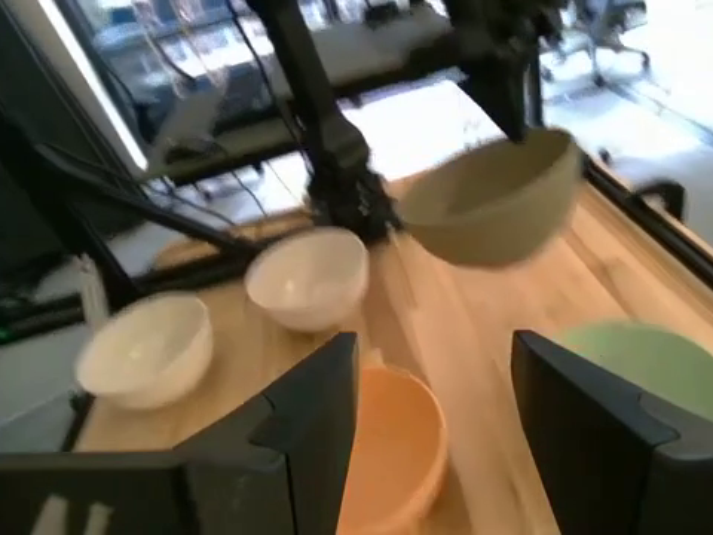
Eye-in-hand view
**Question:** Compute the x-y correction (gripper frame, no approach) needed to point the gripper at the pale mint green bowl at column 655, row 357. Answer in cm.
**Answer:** It's 21.0 cm to the right and 15.8 cm down.

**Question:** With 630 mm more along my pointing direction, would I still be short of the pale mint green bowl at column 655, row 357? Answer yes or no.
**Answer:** No.

